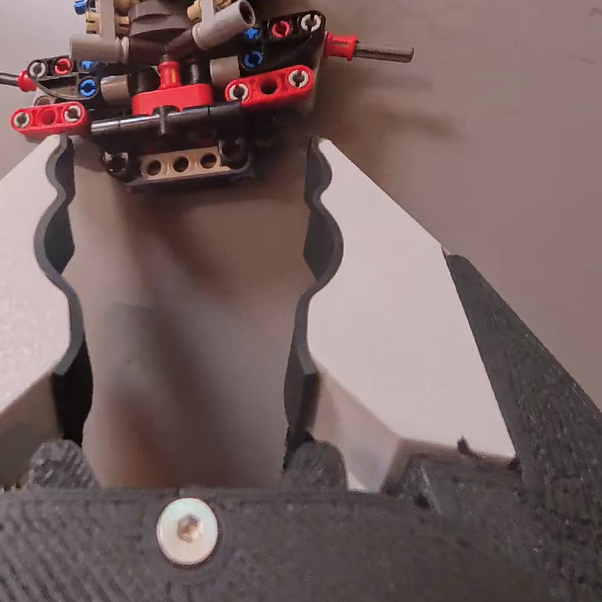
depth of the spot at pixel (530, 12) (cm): 15
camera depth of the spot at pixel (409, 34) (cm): 15
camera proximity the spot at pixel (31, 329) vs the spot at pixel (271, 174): spot at pixel (31, 329)
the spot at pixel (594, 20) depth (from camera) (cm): 15
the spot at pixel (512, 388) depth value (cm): 8
